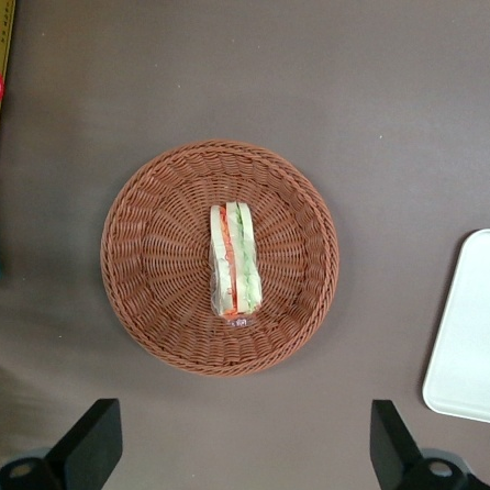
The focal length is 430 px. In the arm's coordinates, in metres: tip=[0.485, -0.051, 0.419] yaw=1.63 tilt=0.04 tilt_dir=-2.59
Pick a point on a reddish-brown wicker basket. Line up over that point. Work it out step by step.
Reddish-brown wicker basket: pixel (154, 252)
Going straight down, the gripper lands at: (276, 269)
Gap right in the picture ≈ -0.161 m
Gap up in the picture ≈ 0.025 m
Picture right, in the arm's axes = (cos(yaw), sin(yaw)) = (cos(1.63), sin(1.63)) = (-0.059, 0.998)
Picture up, in the arm's axes = (-sin(yaw), cos(yaw)) = (-0.998, -0.059)
Move = gap right · picture right + gap up · picture up = -0.161 · (-0.059, 0.998) + 0.025 · (-0.998, -0.059) = (-0.015, -0.162) m
New position = tip + move = (0.485, -0.051) + (-0.015, -0.162) = (0.470, -0.213) m
Length of the move = √((-0.015)² + (-0.162)²) = 0.163 m
Lined up before moving (within 0.02 m)? 0.163 ≥ 0.02, so no
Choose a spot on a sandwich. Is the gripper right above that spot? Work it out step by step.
Sandwich: pixel (237, 296)
Going straight down, the gripper lands at: (276, 269)
Gap right in the picture ≈ -0.039 m
Gap up in the picture ≈ -0.016 m
Picture right, in the arm's axes = (cos(yaw), sin(yaw)) = (cos(1.63), sin(1.63)) = (-0.059, 0.998)
Picture up, in the arm's axes = (-sin(yaw), cos(yaw)) = (-0.998, -0.059)
Move = gap right · picture right + gap up · picture up = -0.039 · (-0.059, 0.998) + (-0.016) · (-0.998, -0.059) = (0.018, -0.038) m
New position = tip + move = (0.485, -0.051) + (0.018, -0.038) = (0.503, -0.089) m
Length of the move = √(0.018² + (-0.038)²) = 0.042 m
Lined up (within 0.02 m)? 0.042 ≥ 0.02, so no
